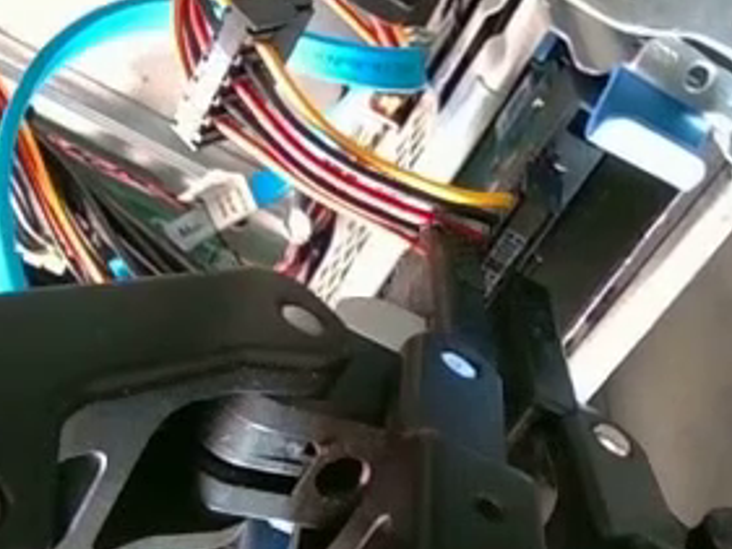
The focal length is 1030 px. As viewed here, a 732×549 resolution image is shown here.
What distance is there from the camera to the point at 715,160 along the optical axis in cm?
15.0

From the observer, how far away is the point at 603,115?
0.457 feet

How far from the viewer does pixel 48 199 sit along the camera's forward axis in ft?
0.834

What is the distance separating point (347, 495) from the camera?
0.110m

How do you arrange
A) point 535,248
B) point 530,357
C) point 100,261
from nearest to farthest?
point 530,357 → point 535,248 → point 100,261

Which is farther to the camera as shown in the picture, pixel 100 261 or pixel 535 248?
pixel 100 261

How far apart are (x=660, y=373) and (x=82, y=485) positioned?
0.695 ft

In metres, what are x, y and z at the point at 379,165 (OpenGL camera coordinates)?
(0.002, 0.015, -0.150)

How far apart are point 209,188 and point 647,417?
0.424 ft

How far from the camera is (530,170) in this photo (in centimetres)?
15.3

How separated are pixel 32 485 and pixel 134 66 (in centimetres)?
25.0

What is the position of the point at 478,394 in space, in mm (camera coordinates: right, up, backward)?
(13, -14, -118)

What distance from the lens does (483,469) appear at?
3.79 inches

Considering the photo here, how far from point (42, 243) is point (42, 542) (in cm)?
21.7

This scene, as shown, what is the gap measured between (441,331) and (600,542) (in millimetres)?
35

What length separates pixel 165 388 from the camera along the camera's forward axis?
0.315 feet

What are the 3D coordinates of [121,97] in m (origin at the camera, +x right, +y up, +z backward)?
(-0.073, 0.052, -0.316)

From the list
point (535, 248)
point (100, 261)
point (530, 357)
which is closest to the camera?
point (530, 357)

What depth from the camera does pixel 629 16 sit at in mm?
126

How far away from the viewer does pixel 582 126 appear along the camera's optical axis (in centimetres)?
14.9

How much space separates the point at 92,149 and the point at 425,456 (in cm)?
24.7

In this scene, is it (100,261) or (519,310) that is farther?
(100,261)
